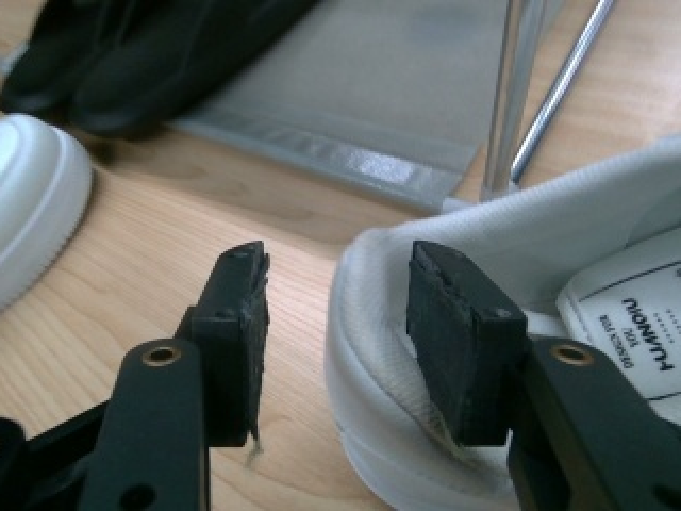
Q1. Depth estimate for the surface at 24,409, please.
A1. The surface at 24,409 sits about 9.1 inches away.

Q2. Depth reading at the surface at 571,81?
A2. Estimated at 10.4 inches.

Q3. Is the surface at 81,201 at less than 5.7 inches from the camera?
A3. No.

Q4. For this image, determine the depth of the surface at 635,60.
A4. It's about 10.3 inches away.

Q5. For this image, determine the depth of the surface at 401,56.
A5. I'd estimate 11.9 inches.

